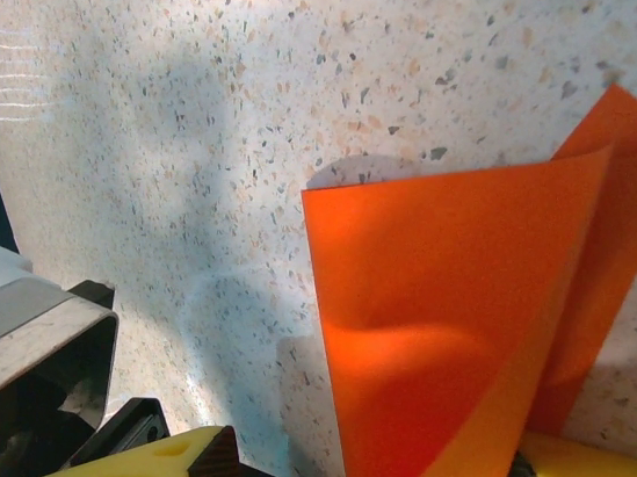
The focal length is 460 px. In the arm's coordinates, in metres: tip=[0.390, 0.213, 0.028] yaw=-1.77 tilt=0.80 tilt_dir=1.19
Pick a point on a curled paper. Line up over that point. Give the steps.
Curled paper: at (444, 323)
Spot straight below the gripper: (412, 412)
Offset right in the picture ≈ 0.007 m
Offset up in the picture ≈ 0.025 m
Picture right, in the arm's axes = (cos(yaw), sin(yaw)) = (cos(-1.77), sin(-1.77)) = (-0.198, -0.980)
Picture up, in the arm's axes = (-sin(yaw), cos(yaw)) = (0.980, -0.198)
Move = offset right × picture right + offset up × picture up = 0.007 × (-0.198, -0.980) + 0.025 × (0.980, -0.198) = (0.023, -0.012) m
Goal = tip + move = (0.390, 0.213) + (0.023, -0.012) = (0.413, 0.201) m
Length of the move = √(0.023² + (-0.012)²) = 0.026 m
Lined up before moving (within 0.02 m)? 0.026 ≥ 0.02, so no
